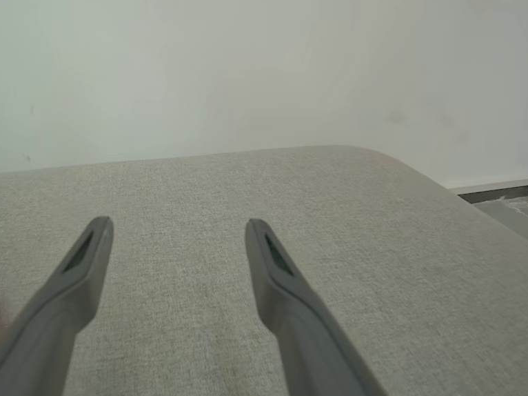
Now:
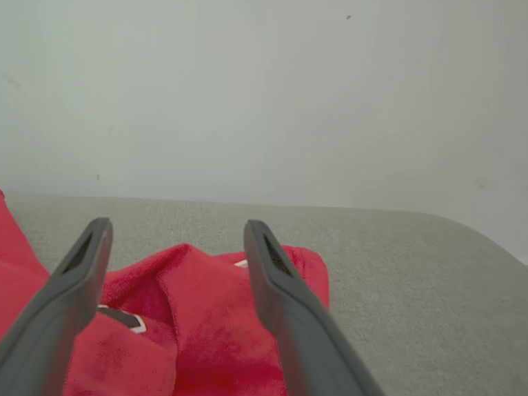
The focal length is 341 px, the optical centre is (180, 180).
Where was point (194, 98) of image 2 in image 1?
[113, 65]
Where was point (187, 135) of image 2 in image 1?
[113, 105]
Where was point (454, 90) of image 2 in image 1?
[358, 31]
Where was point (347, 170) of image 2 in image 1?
[273, 120]
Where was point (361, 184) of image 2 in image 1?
[288, 132]
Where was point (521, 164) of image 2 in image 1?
[427, 94]
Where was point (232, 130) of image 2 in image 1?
[157, 94]
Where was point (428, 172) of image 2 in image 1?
[346, 112]
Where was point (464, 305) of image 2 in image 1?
[362, 208]
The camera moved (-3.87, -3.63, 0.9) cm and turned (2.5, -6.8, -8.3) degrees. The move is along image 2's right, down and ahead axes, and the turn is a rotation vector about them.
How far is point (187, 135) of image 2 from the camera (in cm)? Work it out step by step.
Match in image 1: (113, 105)
Lens distortion: small
Without the rotation = (113, 105) rotated by (-2.5, 6.8, 8.3) degrees = (165, 116)
Shift in x = 165 − 187 = -22 px
Pixels from centre = 165 − 180 = -15 px
Depth = (focal length × move right − pixels from centre × move ahead) ÷ shift = (341 × (-3.87) − (-15) × 0.9) ÷ (-22) = (-1319.67 − (-13.5)) ÷ (-22) = -1306.17 ÷ (-22) = 59.4 cm
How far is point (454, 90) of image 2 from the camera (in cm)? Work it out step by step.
Match in image 1: (358, 31)
Lens distortion: too large to triangulate
Estimated depth ≈ 54.7 cm
